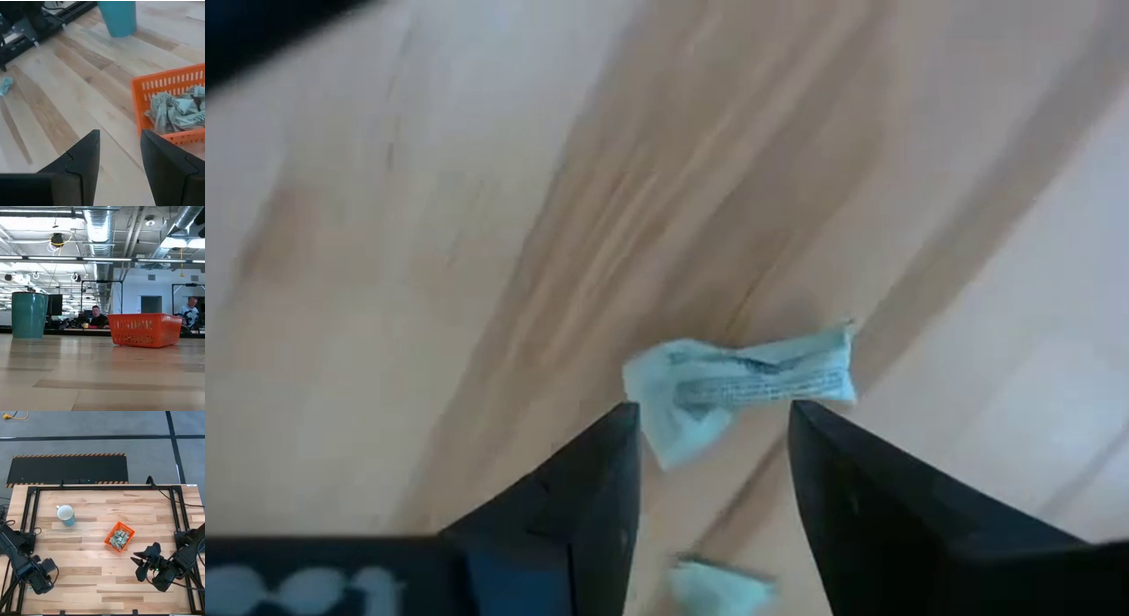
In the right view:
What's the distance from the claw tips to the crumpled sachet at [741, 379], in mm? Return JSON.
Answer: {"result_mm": 35}
